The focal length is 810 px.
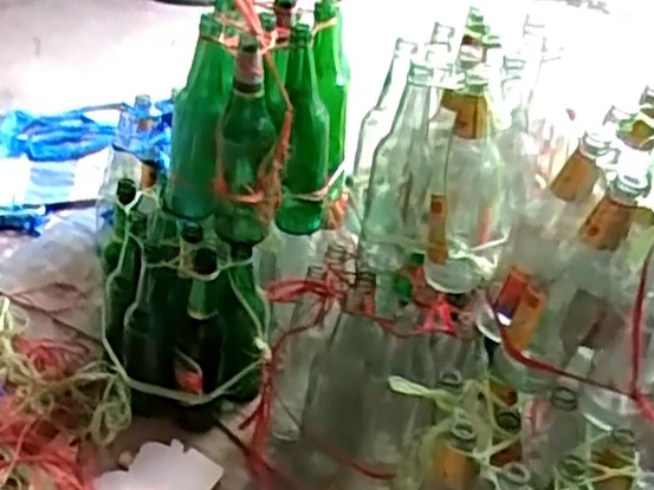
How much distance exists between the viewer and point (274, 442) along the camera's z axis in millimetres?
1083

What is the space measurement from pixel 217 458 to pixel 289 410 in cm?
11.4

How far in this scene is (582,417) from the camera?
2.808 ft

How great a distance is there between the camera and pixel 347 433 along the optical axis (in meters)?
1.042

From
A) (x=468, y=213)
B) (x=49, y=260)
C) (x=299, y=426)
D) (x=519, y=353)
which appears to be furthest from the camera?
(x=49, y=260)

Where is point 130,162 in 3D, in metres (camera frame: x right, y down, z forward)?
(-0.296, -0.125, 1.207)

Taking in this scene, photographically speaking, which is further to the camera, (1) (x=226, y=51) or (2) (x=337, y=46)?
(2) (x=337, y=46)

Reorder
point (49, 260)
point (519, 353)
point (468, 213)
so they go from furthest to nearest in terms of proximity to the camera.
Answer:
1. point (49, 260)
2. point (468, 213)
3. point (519, 353)

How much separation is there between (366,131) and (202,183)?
21.4 cm

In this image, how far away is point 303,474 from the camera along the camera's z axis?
1.055m

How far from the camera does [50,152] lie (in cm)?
156.8

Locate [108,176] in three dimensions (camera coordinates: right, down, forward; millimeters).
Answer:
(-338, -106, 1236)

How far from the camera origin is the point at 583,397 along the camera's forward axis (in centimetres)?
83.9

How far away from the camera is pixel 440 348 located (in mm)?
1012

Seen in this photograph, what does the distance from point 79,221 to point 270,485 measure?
61.6cm

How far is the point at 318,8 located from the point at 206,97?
0.560ft

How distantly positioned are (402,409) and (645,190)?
0.404 meters

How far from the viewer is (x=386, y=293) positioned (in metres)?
1.065

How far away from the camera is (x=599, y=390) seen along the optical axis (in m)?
0.831

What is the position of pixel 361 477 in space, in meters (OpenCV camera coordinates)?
(0.042, 0.292, 1.031)

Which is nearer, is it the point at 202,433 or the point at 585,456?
the point at 585,456

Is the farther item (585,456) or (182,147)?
(182,147)

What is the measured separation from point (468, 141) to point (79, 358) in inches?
25.00
